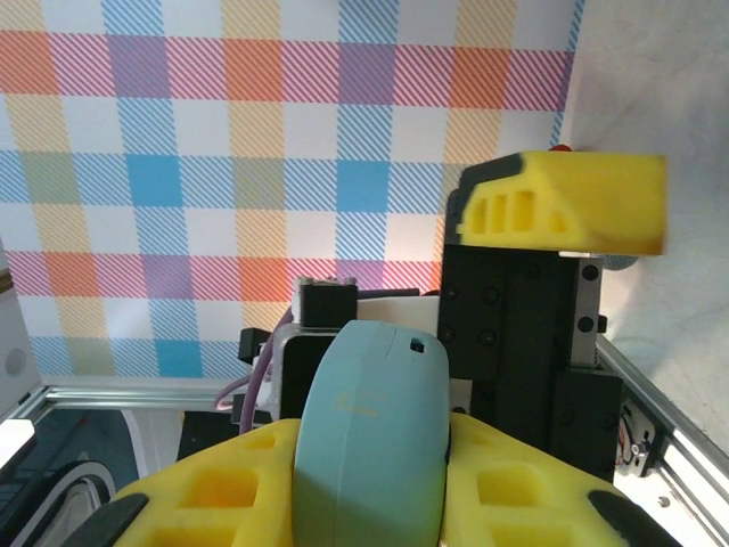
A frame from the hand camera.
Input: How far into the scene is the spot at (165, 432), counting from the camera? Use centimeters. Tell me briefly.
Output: Along the camera's viewing axis, the spot at (165, 432) is 368.3 centimeters out.
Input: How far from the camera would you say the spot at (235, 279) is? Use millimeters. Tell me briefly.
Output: From where the picture was taken, the spot at (235, 279) is about 817 millimeters away.
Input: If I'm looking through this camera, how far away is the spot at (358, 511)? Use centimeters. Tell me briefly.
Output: The spot at (358, 511) sits 7.2 centimeters from the camera.
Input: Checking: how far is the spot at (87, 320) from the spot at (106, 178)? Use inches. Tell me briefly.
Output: The real-world distance between the spot at (87, 320) and the spot at (106, 178) is approximately 11.3 inches.
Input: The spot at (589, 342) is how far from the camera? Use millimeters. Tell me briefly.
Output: Along the camera's viewing axis, the spot at (589, 342) is 174 millimeters out.
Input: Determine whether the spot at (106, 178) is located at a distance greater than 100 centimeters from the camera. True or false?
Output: false
